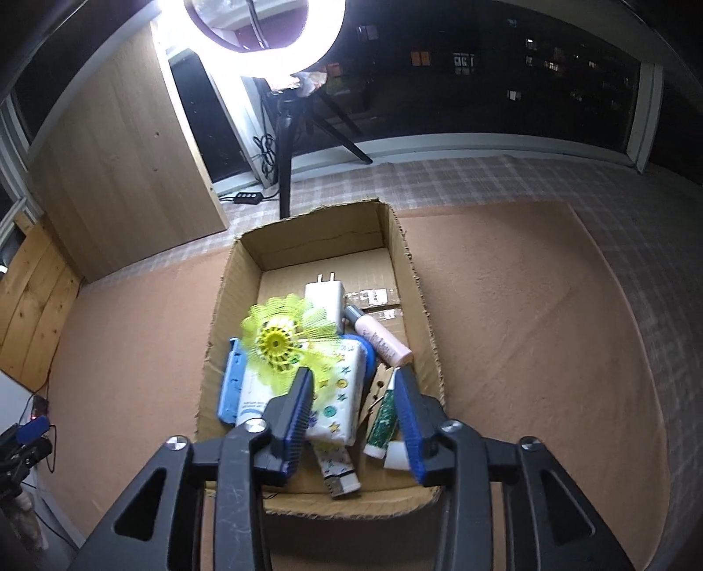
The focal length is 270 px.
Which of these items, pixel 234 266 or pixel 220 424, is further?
pixel 234 266

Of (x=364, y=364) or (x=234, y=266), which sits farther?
(x=234, y=266)

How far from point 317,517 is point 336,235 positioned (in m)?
0.260

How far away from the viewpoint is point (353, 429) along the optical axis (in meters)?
0.164

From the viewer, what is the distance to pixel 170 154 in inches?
11.85

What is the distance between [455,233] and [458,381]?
0.577 feet

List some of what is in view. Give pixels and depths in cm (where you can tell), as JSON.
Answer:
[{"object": "white cap", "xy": [397, 456], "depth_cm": 16.9}, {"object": "open brown cardboard box", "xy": [407, 264], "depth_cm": 21.1}, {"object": "grey cap", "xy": [353, 315], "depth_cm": 24.0}, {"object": "yellow plastic net shuttlecock", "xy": [281, 338]}]

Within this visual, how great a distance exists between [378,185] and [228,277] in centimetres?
26.5

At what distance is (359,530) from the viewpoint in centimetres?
15.5

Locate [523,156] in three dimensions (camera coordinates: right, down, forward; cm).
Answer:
(31.9, -27.7, 37.6)

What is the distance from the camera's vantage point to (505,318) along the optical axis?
0.743ft

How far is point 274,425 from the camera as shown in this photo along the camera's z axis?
0.267 feet

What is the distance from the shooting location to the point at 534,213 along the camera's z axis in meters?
0.289

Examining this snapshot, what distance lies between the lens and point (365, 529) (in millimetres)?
154

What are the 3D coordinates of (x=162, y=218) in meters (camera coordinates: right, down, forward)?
(-0.343, -0.155, 0.383)

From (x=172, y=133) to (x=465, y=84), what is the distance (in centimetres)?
48.9

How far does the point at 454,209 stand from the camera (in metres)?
0.321

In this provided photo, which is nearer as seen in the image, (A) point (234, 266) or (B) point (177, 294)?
(A) point (234, 266)
